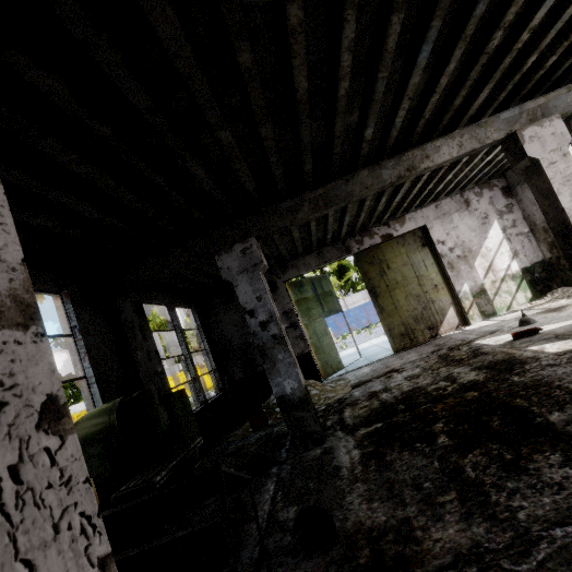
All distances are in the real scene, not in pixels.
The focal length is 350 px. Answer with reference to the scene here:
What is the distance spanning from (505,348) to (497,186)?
7504 mm

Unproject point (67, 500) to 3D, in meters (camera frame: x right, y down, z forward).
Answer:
(-0.51, 0.50, 0.83)

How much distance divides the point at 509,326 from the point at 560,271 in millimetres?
3951

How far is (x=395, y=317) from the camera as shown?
12.5m

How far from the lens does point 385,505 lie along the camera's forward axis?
11.6 ft

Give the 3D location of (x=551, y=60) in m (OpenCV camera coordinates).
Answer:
(4.26, -3.60, 5.49)

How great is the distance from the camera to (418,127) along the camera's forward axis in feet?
19.8

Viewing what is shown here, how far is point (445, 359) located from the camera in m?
8.59

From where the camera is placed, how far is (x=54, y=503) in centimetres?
80

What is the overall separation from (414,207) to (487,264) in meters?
3.26

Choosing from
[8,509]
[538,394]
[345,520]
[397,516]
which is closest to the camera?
[8,509]

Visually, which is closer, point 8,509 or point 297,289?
point 8,509

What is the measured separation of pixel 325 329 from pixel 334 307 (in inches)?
49.8

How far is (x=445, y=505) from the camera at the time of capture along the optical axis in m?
3.17

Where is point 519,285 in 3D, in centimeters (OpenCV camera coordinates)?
(812, -2, 1191)

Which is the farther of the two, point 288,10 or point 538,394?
point 538,394

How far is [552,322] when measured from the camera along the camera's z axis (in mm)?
8043

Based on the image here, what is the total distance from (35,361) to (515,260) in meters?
14.1

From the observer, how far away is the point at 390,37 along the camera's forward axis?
3691mm

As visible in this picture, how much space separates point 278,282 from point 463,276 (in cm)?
653

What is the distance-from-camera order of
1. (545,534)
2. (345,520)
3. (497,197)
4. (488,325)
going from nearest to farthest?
(545,534), (345,520), (488,325), (497,197)

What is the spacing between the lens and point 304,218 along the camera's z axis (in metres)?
6.70

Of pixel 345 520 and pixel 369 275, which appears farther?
pixel 369 275
